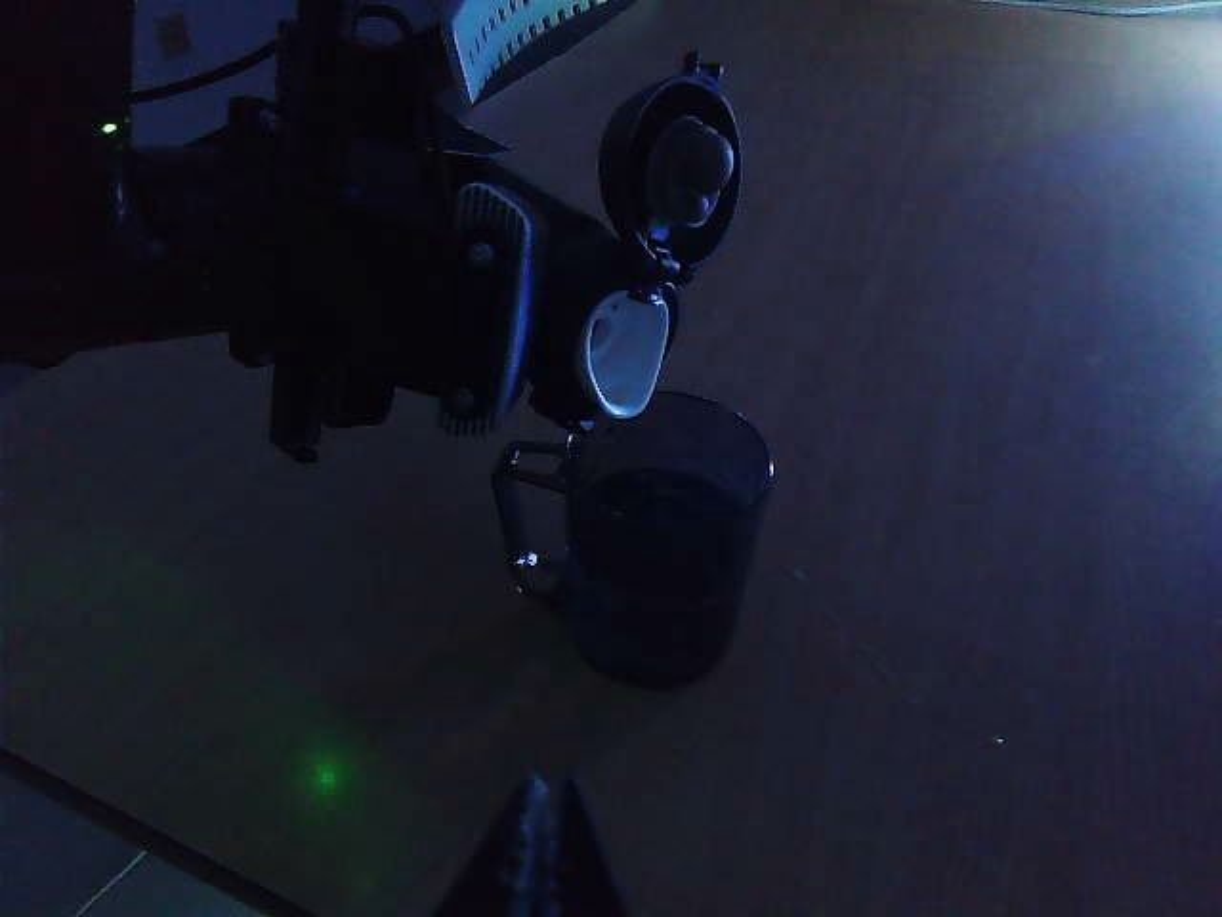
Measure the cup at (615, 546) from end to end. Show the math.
Real size ≈ 11.2 cm
Opposite edges: (587, 660), (653, 397)
Size in the image = √((653 − 587)² + (660 − 397)²) = 271 px
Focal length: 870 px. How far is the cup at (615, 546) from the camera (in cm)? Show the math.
Distance from the camera = focal length × real size ÷ size in the image = 870 × 11.2 ÷ 271 = 36.0 cm
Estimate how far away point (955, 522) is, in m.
0.435
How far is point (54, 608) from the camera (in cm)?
38.2
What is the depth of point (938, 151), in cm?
77.5
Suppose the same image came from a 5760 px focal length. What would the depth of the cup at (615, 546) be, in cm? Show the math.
Distance from the camera = focal length × real size ÷ size in the image = 5760 × 11.2 ÷ 271 = 238.1 cm
